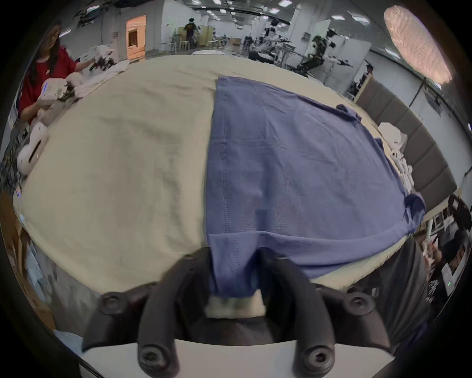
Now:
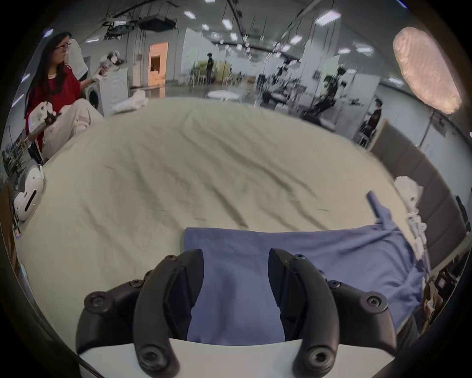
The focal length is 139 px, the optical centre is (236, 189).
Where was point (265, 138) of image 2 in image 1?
[248, 71]
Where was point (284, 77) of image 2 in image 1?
[271, 38]
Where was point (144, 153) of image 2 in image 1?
[148, 82]
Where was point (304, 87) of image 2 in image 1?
[293, 47]
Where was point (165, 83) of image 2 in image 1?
[144, 54]
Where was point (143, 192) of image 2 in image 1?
[153, 94]
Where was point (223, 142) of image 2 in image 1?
[213, 71]
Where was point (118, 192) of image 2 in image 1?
[130, 100]
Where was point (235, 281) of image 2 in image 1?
[229, 122]
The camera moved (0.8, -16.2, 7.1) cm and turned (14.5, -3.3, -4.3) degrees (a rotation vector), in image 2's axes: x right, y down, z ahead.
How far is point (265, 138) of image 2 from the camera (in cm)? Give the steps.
Match in image 1: (248, 71)
Lens distortion: too large to triangulate
Depth ≈ 42.8 cm
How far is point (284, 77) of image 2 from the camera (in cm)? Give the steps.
Match in image 1: (271, 38)
Lens distortion: too large to triangulate
Depth ≈ 274.3 cm
